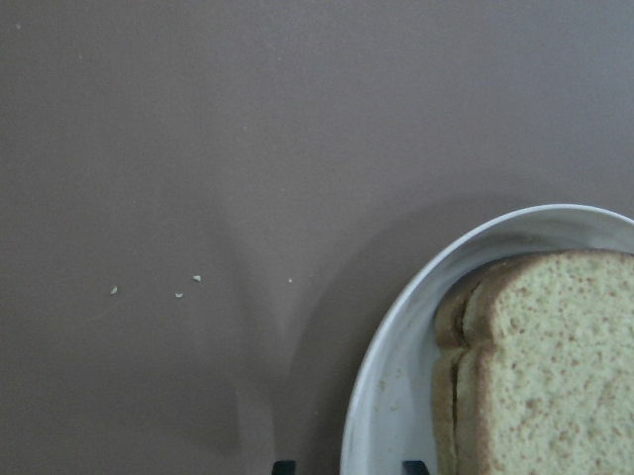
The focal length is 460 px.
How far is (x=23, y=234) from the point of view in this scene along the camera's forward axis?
0.16 m

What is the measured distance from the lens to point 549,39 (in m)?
0.23

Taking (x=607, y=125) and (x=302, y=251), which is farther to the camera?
(x=607, y=125)

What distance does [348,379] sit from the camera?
0.19m

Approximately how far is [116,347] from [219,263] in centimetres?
4.7

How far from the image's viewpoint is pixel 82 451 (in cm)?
15.8

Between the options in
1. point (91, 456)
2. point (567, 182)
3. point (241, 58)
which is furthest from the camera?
point (567, 182)

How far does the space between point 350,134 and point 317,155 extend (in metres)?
0.02

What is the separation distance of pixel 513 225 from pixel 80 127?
0.17 meters

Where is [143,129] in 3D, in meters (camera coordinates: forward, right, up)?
(0.172, -0.065, 0.041)

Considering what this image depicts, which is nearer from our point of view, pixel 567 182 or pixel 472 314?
pixel 472 314

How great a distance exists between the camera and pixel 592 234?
0.662 feet

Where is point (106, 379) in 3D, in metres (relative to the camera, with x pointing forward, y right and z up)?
(0.162, -0.074, -0.049)

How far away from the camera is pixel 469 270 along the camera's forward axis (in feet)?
0.63

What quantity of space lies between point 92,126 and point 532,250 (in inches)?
7.33

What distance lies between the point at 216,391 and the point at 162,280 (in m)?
0.05

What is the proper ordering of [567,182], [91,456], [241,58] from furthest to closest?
1. [567,182]
2. [241,58]
3. [91,456]

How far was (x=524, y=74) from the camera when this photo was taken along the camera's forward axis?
22.5 centimetres

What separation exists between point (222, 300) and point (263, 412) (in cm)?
4.6

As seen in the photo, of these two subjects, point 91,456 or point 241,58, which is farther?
point 241,58

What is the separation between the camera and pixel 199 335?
17.2 centimetres

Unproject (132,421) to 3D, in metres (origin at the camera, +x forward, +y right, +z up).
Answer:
(0.164, -0.066, -0.064)

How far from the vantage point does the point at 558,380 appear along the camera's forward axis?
6.31 inches
